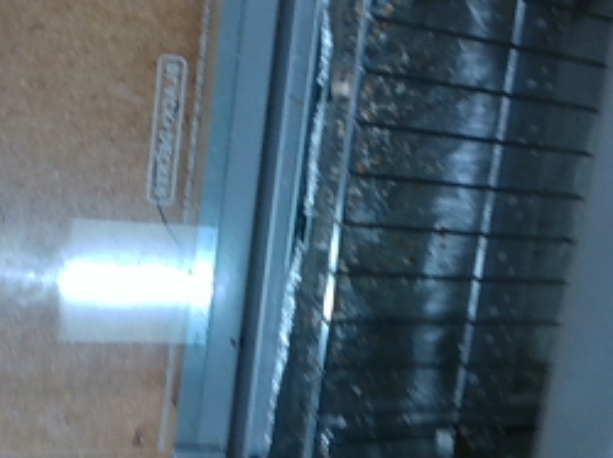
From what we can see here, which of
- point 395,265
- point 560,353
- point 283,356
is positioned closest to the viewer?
point 560,353

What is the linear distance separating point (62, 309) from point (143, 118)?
3.92 inches

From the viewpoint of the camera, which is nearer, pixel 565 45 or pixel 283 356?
pixel 283 356

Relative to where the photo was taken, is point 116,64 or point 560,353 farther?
point 116,64

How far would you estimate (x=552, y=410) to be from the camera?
0.638 feet

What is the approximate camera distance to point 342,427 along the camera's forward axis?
344 millimetres

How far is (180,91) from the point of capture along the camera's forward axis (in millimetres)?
366

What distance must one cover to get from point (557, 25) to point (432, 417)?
193mm

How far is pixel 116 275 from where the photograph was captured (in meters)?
0.366

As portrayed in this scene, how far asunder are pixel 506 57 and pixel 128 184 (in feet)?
0.619

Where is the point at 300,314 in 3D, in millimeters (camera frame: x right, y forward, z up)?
(-3, 309, -36)

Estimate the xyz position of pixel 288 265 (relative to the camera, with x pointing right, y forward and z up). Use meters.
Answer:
(-0.008, 0.307, -0.015)

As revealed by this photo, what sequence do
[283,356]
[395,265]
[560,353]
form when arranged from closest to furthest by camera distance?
[560,353], [283,356], [395,265]

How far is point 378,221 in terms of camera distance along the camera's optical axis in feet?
1.118

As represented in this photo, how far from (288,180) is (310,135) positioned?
2.0 cm

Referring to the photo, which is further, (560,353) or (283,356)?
(283,356)

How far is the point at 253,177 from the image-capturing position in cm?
31.3

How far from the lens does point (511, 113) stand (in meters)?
0.356

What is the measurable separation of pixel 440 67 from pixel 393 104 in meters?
0.029

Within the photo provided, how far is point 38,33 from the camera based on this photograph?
0.334m

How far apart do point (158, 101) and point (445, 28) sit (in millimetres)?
138

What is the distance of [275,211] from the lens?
0.306 metres

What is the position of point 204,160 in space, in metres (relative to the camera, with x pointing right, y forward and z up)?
(-0.042, 0.311, 0.028)
